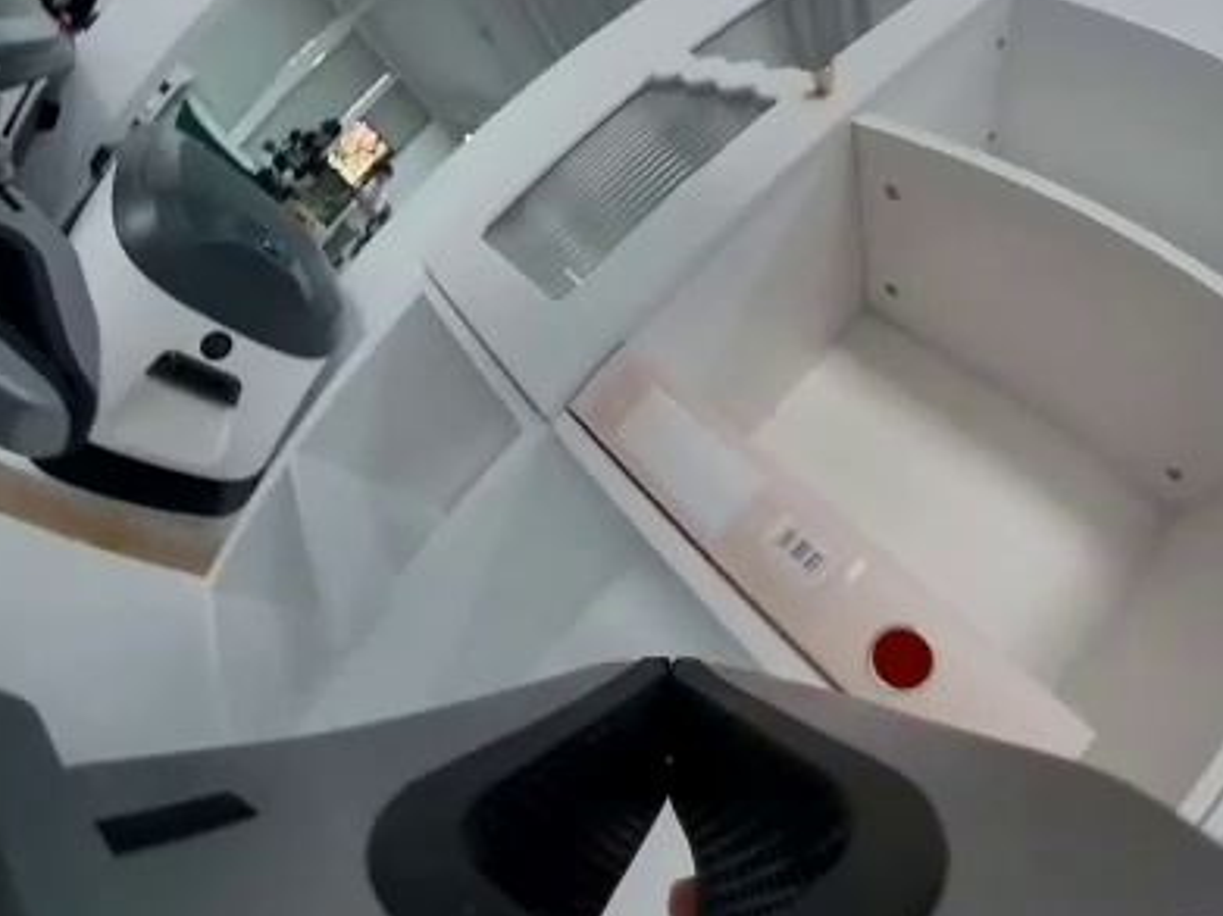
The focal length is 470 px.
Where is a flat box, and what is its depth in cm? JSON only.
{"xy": [817, 579], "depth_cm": 19.6}
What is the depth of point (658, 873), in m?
0.359
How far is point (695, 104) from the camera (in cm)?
35.7
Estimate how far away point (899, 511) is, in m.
0.407
